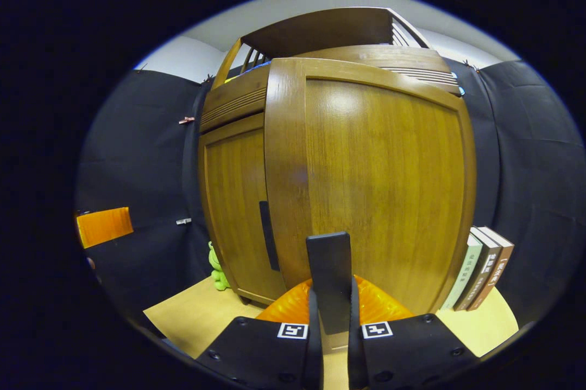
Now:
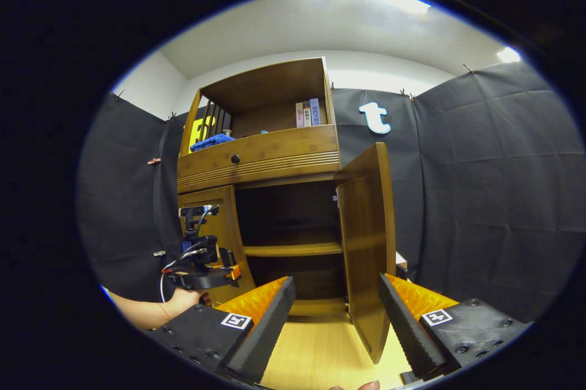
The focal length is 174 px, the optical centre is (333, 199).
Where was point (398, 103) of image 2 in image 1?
[464, 71]
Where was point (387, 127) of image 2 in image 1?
[461, 90]
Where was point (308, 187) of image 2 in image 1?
hidden
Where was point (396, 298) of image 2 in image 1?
on the gripper
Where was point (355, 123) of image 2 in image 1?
hidden
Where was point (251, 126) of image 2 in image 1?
hidden
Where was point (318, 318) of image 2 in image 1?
hidden
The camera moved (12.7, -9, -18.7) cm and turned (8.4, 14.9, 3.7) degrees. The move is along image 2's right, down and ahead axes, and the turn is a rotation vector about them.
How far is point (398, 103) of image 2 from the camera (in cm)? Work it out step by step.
In image 1: (464, 71)
Lens distortion: too large to triangulate
Depth ≈ 106.5 cm
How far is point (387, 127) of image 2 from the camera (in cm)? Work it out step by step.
In image 1: (461, 90)
Lens distortion: too large to triangulate
Depth ≈ 102.9 cm
